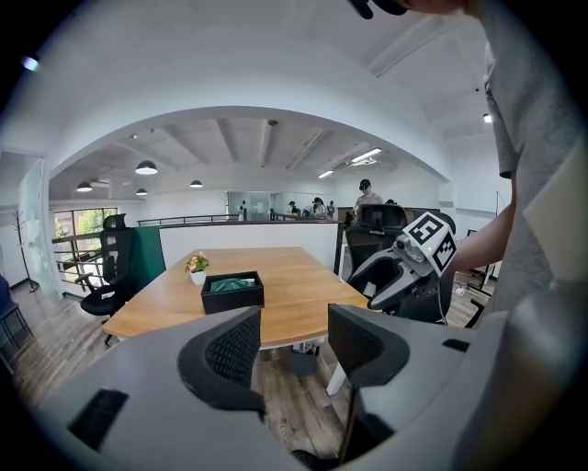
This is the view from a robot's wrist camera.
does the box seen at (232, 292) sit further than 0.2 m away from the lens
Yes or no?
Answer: yes
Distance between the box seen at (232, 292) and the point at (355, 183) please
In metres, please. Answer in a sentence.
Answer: From the box seen at (232, 292) to the point at (355, 183) it is 6.1 m.
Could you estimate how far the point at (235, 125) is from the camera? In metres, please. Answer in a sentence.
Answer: From the look of it, the point at (235, 125) is 3.3 m from the camera.
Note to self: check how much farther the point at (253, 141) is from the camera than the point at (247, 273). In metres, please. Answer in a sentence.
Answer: The front-to-back separation from the point at (247, 273) back to the point at (253, 141) is 3.7 m.
